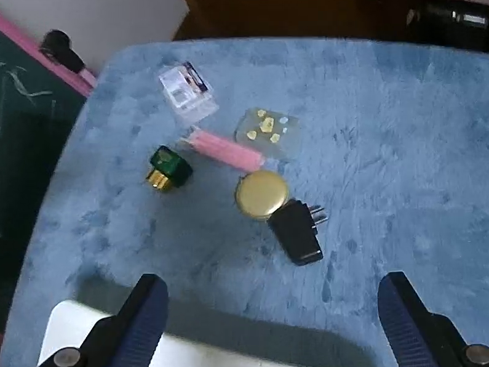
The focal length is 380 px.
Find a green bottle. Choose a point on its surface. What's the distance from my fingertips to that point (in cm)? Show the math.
Where the fingertips would meet: at (278, 285), depth ≈ 12.9 cm
Green bottle: at (167, 169), depth ≈ 39.2 cm
Ahead = object depth − fingertip depth = 39.2 − 12.9 = 26.3 cm
Right of the fingertips ≈ -11.5 cm
Down from the fingertips ≈ -4.8 cm
Straight-line distance = √(ahead² + right² + down²) = √(26.3² + (-11.5)² + (-4.8)²) = 29.1 cm
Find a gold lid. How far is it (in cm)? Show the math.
Pixel: (261, 194)
Edge pixels: (241, 210), (280, 176)
Span in pixels = √((280 − 241)² + (210 − 176)²) = 52 px
Actual span ≈ 5.3 cm
Distance from the camera = focal length × actual span ÷ span in pixels = 380 × 5.3 ÷ 52 = 38.7 cm
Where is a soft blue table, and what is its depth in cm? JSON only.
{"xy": [422, 176], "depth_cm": 37.3}
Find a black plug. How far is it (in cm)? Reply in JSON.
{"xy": [296, 231], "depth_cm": 35.1}
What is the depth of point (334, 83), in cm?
44.7
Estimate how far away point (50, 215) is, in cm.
43.1
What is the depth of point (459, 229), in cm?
34.1
